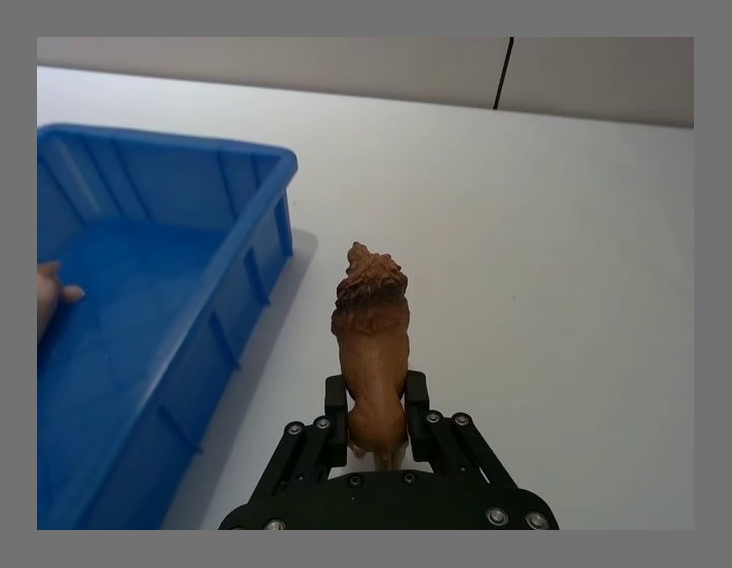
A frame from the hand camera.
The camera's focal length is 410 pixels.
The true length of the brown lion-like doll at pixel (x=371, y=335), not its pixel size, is 7.8 centimeters.
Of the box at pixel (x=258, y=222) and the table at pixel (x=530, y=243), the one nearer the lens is the box.
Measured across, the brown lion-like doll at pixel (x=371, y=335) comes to 2.8 centimeters.
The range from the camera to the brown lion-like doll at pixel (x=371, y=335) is 15.9 centimeters.
